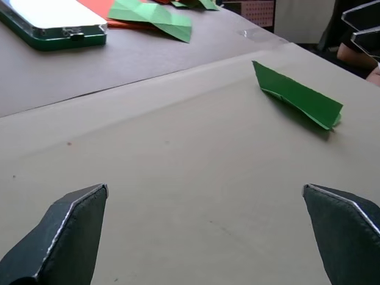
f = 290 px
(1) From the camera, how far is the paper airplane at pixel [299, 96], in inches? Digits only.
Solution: 14.7
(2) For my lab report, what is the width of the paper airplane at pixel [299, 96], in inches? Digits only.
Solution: 1.2
